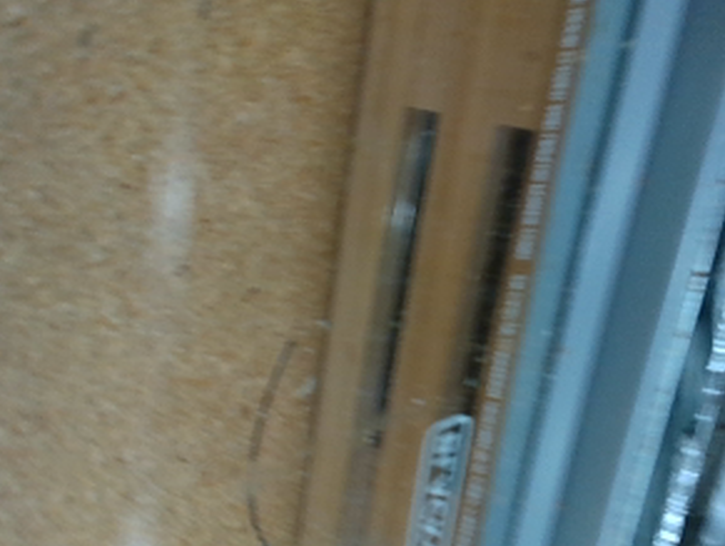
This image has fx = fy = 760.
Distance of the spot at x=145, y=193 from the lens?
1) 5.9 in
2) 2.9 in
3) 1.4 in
1
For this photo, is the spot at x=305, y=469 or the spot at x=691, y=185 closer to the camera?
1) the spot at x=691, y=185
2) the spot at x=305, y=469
1
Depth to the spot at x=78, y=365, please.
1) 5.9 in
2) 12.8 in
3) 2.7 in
1
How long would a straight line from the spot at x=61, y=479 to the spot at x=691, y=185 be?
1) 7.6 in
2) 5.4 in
2
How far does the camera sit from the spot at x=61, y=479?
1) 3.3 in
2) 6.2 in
2
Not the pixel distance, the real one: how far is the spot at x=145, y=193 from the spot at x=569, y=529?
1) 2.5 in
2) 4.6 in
2
